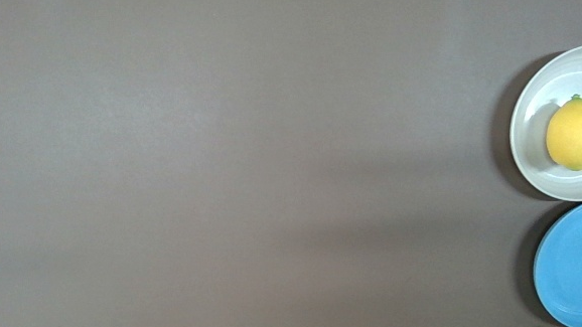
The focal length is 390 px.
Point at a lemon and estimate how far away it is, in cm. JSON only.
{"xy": [565, 125], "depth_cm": 48.4}
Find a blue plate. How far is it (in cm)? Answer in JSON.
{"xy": [558, 259], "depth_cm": 54.7}
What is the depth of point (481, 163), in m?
0.53
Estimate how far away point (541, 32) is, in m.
0.50
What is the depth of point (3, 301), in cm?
57.0
